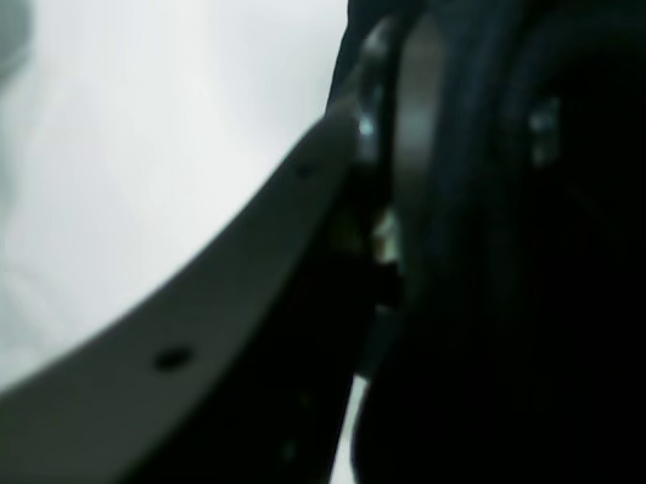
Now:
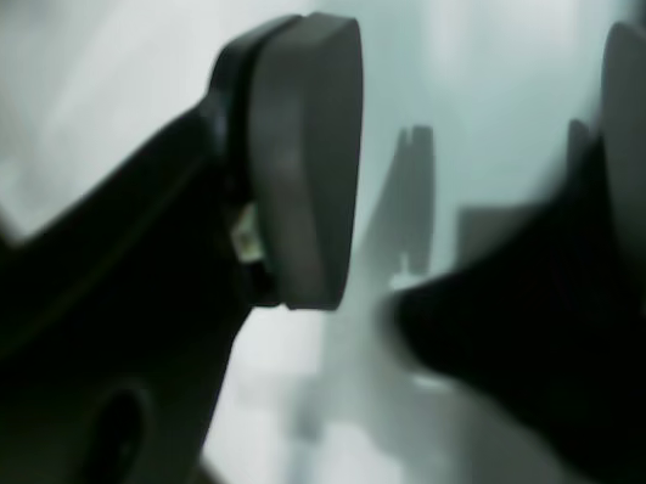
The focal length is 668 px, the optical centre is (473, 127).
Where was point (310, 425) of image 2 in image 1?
hidden
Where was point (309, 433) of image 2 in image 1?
hidden
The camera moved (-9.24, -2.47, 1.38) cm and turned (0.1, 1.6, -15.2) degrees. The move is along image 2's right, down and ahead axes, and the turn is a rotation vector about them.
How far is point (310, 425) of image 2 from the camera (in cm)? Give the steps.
Same point in image 1: hidden, so can't triangulate
Depth ~ 21.8 cm
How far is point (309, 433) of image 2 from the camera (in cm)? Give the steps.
Same point in image 1: hidden, so can't triangulate
Depth ~ 21.8 cm
